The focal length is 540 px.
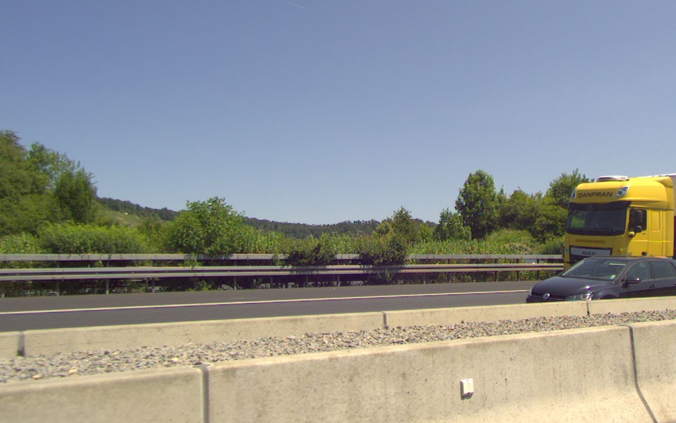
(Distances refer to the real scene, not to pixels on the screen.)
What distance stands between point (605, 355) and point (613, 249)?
15741 millimetres

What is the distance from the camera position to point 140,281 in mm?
18006

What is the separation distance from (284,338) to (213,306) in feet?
25.9

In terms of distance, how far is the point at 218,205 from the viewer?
747 inches

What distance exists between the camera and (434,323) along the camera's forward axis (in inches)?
238

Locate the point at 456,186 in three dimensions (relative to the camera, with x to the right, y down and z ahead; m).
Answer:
(15.07, -3.07, 67.73)

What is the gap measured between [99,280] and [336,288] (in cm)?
773

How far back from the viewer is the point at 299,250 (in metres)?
19.6

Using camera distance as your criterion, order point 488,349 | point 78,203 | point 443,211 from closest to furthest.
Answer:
point 488,349 → point 78,203 → point 443,211

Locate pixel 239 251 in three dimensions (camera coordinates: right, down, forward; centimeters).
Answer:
(-336, 135, 1891)

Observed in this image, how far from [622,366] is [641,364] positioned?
282mm

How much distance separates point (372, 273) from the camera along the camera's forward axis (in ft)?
68.9

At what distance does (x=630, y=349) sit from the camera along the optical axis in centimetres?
434

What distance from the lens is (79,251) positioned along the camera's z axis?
55.2ft

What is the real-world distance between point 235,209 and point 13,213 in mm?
25695

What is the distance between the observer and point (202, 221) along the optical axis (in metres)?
18.7

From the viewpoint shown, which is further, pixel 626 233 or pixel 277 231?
pixel 277 231

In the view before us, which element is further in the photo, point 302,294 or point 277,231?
point 277,231

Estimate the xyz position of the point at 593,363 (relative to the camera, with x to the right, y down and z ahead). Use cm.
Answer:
(201, 115, 409)

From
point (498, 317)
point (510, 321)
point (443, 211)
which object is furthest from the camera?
point (443, 211)

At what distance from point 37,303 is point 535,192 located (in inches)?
2446

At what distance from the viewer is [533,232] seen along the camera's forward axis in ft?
194

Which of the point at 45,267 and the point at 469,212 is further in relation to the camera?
the point at 469,212
